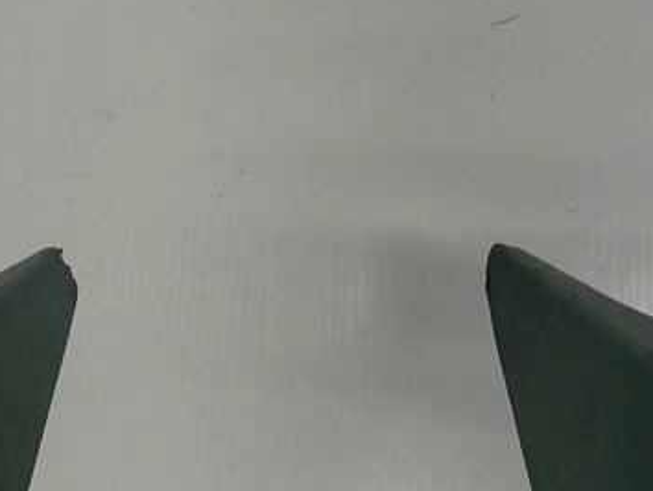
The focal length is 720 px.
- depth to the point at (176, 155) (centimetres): 36.6
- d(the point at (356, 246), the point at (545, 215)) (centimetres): 8.5
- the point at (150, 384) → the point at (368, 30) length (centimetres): 20.6
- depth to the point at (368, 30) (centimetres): 34.4
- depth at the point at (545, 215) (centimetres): 32.1
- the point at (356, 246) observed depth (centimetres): 34.1
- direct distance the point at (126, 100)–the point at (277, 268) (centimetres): 12.4
